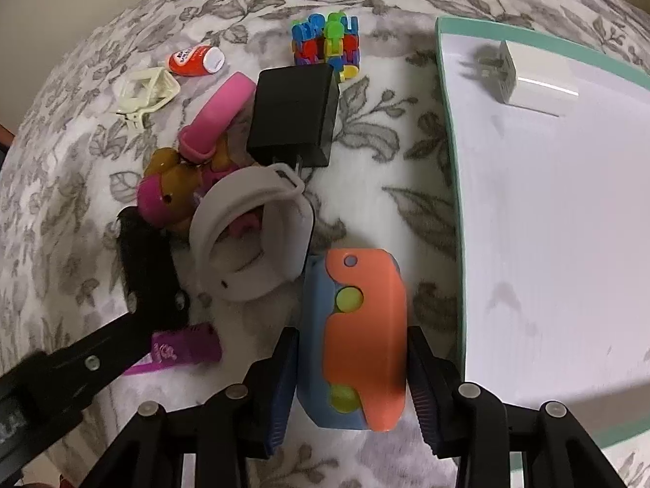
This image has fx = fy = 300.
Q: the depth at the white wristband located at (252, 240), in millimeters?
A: 146
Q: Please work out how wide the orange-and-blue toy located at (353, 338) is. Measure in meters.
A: 0.039
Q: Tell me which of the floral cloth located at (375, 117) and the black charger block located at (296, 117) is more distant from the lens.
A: floral cloth
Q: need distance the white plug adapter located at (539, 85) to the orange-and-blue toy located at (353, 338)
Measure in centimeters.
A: 15.7
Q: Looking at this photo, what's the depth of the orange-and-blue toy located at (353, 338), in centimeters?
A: 10.4
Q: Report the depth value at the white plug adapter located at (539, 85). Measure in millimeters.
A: 117
